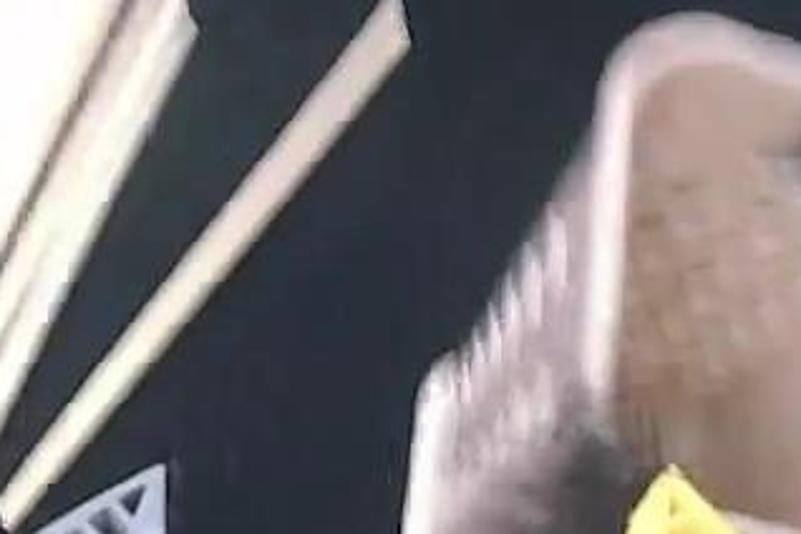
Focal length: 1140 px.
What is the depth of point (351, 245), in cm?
32.4
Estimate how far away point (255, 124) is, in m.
0.339
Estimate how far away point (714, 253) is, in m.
0.208
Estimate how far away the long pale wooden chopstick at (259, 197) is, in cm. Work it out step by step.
Physical span ≈ 19.3 cm
Edges: (6, 524), (403, 13)
Span in pixels = √((403 - 6)² + (524 - 13)²) = 647 px
Distance from the camera = focal length × physical span / span in pixels = 1140 × 19.3 / 647 = 34.0 cm
